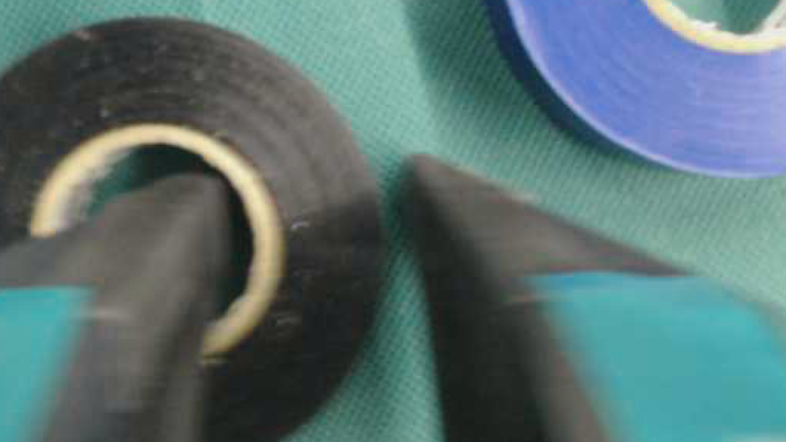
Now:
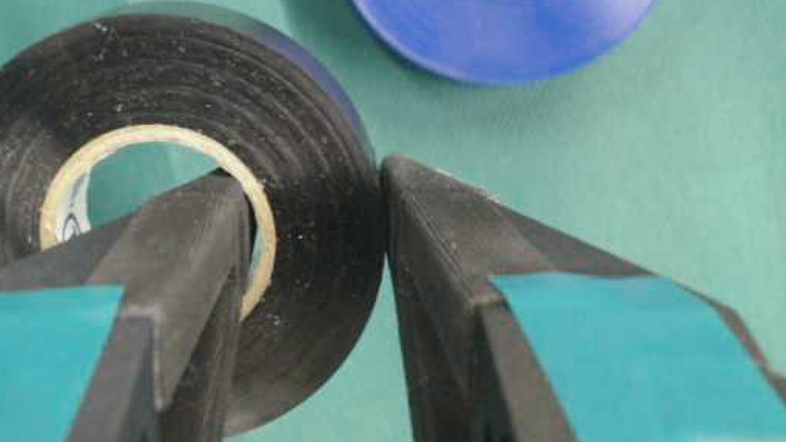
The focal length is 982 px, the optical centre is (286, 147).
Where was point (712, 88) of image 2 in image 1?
out of view
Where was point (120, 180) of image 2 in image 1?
hidden
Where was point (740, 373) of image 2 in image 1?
on the gripper
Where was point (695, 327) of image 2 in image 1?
on the gripper
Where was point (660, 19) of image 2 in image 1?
out of view
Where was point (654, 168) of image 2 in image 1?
out of view
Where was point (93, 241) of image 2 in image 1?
on the gripper
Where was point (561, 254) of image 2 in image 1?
on the gripper
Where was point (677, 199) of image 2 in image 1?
out of view
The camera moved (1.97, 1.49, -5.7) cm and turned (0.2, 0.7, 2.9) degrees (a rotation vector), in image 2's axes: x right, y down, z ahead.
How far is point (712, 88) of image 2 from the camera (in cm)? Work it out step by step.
Same point in image 1: out of view, so can't triangulate
Depth by eye ≈ 22.5 cm
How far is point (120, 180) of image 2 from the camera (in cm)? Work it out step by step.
Same point in image 1: hidden, so can't triangulate
Depth by eye ≈ 22.5 cm
